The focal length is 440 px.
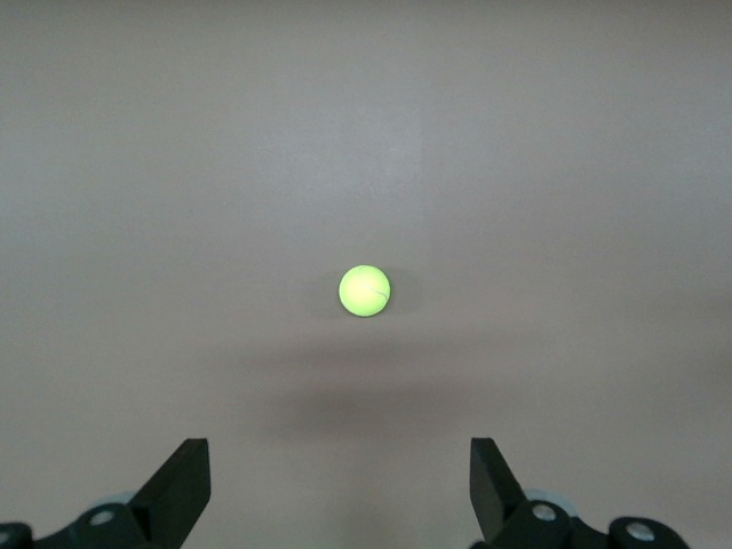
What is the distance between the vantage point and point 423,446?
1.997ft

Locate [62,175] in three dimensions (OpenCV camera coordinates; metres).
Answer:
(-0.391, -0.132, 0.558)

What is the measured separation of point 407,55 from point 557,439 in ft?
1.77

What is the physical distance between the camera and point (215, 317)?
58.3 centimetres

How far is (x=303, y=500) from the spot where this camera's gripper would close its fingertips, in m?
0.53

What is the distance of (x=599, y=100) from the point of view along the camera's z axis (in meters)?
0.54

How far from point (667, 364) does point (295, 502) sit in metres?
0.54

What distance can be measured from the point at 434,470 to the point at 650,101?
554 millimetres

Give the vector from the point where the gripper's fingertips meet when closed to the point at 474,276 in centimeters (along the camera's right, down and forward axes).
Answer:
(14.6, -6.6, 41.3)

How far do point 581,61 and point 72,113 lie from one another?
2.070 ft

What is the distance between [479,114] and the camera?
547 millimetres

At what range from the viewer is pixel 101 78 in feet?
1.76

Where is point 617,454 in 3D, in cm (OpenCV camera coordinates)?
(34.2, 24.2, 60.7)

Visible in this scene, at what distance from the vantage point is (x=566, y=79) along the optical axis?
540 mm

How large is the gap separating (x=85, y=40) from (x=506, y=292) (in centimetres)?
60.7

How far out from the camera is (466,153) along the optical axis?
1.819ft

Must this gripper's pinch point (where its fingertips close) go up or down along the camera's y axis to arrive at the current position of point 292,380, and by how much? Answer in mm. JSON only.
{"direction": "down", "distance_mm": 74}

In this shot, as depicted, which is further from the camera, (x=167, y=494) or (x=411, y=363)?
(x=411, y=363)

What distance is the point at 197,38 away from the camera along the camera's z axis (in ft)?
1.73

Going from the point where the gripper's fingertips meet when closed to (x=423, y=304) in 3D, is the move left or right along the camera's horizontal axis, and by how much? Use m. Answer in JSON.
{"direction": "right", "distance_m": 0.081}

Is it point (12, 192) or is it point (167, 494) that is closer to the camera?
point (167, 494)

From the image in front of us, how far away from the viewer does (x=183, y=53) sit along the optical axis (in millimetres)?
532

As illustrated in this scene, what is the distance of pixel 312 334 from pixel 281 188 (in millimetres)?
194

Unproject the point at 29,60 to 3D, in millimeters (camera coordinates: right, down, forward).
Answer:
(-416, -268, 538)
